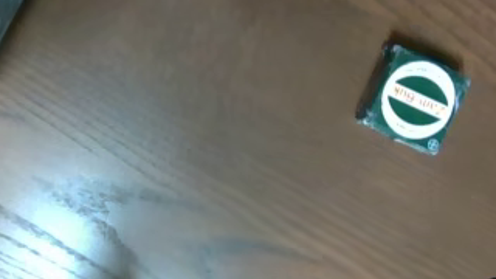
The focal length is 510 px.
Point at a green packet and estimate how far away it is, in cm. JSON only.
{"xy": [411, 104], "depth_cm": 36.2}
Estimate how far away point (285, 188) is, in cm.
39.1
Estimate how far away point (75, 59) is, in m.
0.365
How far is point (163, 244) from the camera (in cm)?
38.7
